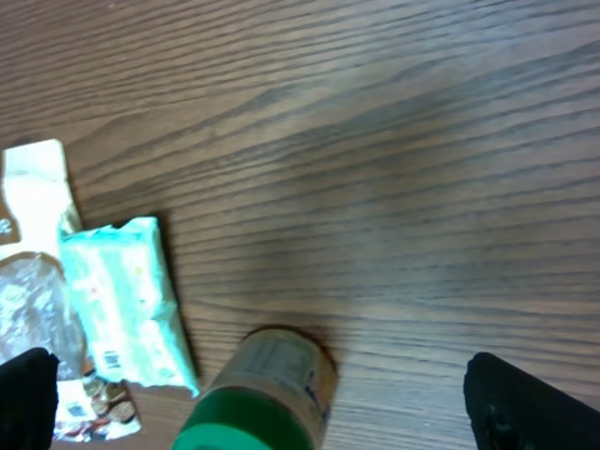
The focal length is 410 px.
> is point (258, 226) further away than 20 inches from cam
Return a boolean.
False
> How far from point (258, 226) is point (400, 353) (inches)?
4.2 inches.
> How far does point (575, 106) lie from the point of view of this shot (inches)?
7.0 inches.
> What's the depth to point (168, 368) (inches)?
10.1 inches.
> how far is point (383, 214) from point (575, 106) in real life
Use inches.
3.7 inches.
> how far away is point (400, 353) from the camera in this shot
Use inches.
9.2 inches.
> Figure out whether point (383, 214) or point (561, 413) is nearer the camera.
Point (561, 413).
